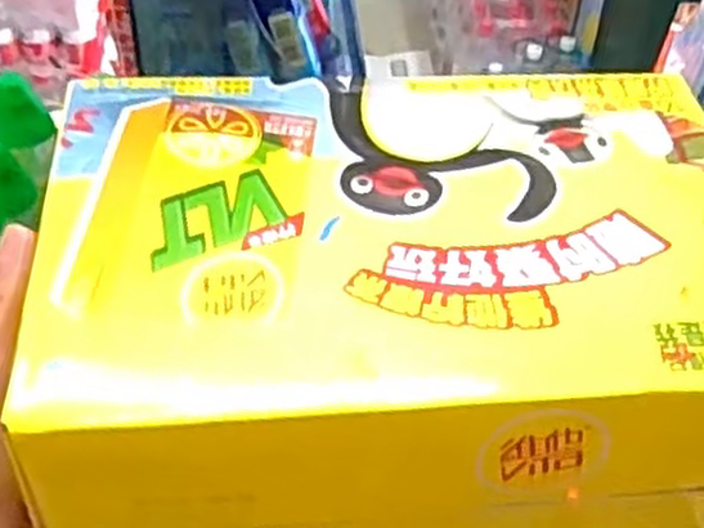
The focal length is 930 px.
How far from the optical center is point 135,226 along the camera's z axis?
0.336 metres

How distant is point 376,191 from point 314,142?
0.037 meters

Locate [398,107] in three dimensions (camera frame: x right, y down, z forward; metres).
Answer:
(0.020, -0.064, 0.394)

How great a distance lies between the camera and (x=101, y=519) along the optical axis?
0.998ft

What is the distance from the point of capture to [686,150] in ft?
1.234

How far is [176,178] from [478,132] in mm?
121

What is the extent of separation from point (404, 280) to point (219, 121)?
0.112 metres

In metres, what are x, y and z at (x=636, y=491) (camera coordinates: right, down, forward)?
(0.102, 0.081, 0.322)

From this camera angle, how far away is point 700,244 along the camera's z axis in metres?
0.337

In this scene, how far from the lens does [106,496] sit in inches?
11.62

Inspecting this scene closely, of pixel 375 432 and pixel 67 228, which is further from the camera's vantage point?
pixel 67 228

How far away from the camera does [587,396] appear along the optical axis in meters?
0.285

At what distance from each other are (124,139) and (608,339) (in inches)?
7.79

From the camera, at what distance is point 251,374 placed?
0.289 metres

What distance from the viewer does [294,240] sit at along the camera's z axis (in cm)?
33.4

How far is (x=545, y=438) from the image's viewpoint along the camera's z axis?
29.5 cm

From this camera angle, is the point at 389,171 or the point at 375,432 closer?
the point at 375,432

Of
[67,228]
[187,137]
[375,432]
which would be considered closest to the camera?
[375,432]

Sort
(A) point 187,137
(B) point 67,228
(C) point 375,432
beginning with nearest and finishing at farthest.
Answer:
(C) point 375,432 < (B) point 67,228 < (A) point 187,137

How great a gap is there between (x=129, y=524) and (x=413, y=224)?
0.468ft

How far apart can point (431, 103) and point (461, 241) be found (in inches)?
3.38

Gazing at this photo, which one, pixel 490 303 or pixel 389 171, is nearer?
pixel 490 303

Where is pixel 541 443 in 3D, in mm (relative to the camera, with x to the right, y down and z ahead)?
(62, 59, 296)
